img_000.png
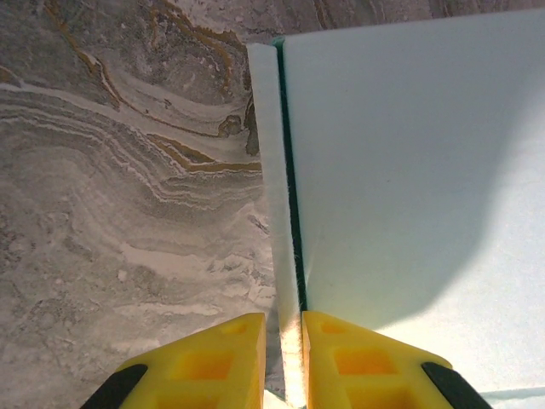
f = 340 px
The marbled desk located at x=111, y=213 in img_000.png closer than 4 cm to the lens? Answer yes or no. no
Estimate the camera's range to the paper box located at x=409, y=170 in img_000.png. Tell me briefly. Approximately 9.1 cm.
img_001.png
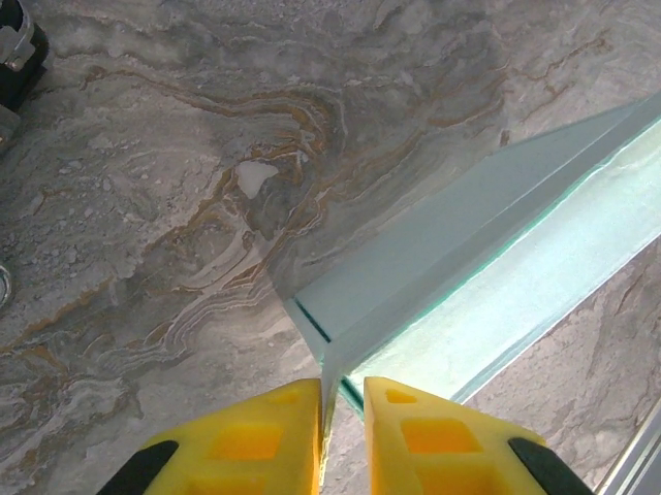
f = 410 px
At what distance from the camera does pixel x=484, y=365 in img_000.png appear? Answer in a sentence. The depth is 10.4 cm.
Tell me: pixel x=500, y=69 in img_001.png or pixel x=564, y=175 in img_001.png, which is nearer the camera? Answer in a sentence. Pixel x=564, y=175 in img_001.png is closer.
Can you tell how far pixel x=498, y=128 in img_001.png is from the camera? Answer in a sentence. That's 24.5 cm.
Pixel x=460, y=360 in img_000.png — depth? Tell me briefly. Around 10.3 cm.
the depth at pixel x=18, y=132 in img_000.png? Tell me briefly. About 7.5 cm.
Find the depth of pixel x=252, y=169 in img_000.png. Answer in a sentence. Its depth is about 11.8 cm.
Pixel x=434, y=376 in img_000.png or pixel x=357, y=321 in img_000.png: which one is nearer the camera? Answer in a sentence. Pixel x=434, y=376 in img_000.png is in front.
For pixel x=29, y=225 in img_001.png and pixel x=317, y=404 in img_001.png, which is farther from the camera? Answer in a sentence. Pixel x=29, y=225 in img_001.png sits farther back.
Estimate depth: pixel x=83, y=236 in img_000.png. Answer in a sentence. Its depth is about 8.4 cm.
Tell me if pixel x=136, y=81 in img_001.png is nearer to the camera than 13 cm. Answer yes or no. no
